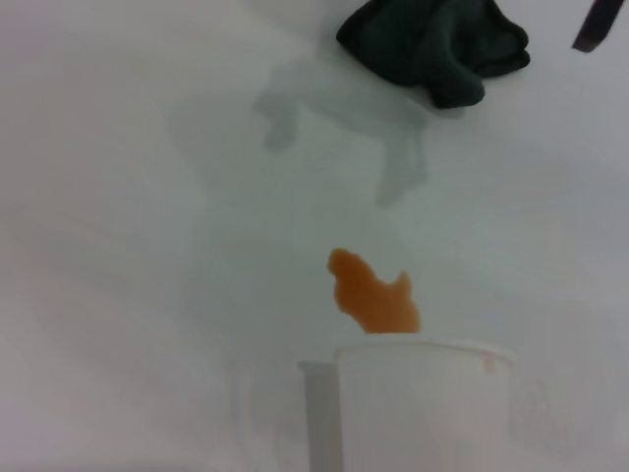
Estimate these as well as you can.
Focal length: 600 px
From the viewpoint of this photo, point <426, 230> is 326 mm away.
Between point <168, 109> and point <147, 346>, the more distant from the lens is point <168, 109>.
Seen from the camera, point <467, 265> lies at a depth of 318 mm.
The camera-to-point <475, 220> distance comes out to 334 mm.
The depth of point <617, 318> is 317 mm.
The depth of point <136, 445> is 251 mm.
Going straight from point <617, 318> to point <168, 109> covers 267 mm.
